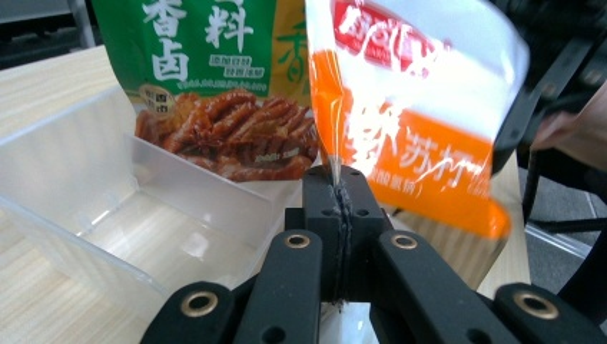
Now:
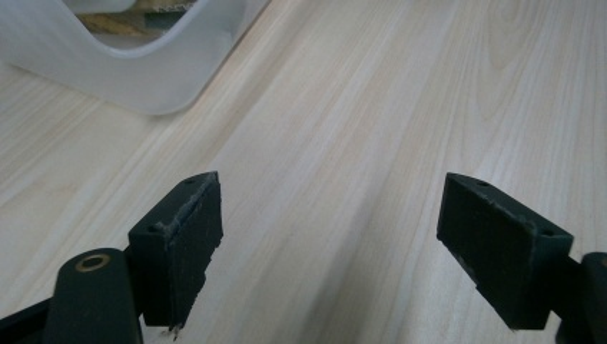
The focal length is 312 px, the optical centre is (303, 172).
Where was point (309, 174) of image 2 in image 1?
out of view
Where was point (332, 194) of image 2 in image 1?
out of view
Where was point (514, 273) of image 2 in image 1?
on the gripper
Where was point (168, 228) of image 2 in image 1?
on the gripper
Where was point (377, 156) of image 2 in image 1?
out of view
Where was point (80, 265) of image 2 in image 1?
on the gripper
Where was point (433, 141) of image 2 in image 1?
out of view
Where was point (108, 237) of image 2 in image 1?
out of view
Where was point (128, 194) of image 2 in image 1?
out of view
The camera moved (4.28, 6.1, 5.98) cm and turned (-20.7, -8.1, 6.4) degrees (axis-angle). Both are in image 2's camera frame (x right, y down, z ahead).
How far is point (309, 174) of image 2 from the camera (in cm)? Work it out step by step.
Same point in image 1: out of view, so can't triangulate
Depth by eye ~ 15.8 cm
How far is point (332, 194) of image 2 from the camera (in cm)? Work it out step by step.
Same point in image 1: out of view, so can't triangulate
Depth by eye ~ 15.3 cm
